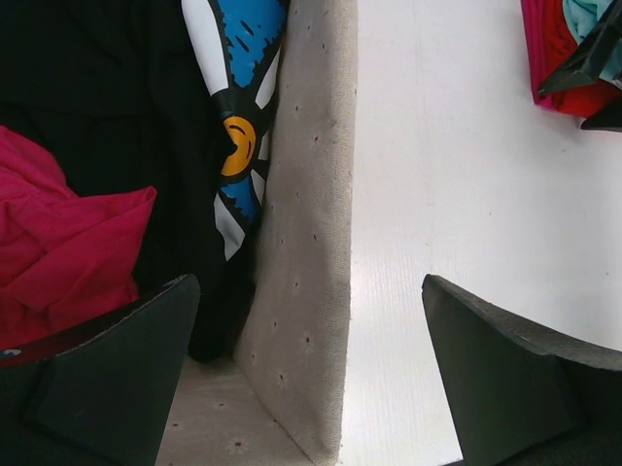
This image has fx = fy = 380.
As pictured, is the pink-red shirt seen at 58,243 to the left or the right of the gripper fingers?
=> left
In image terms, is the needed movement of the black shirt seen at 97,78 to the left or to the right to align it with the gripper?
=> right
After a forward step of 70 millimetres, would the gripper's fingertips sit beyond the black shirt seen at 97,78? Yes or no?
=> No.
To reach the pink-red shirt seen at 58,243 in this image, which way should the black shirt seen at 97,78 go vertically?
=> down
